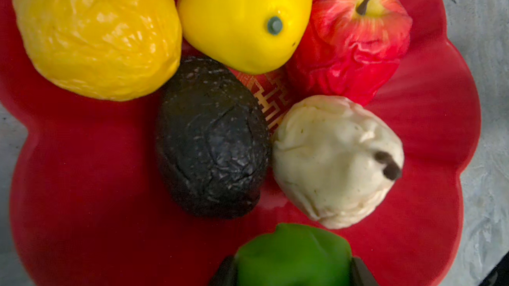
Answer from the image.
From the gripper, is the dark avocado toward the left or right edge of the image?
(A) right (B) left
B
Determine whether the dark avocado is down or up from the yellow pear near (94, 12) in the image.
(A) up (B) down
B
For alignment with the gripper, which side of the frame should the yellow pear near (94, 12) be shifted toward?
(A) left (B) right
B
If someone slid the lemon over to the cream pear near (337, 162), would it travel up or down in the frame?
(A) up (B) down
B
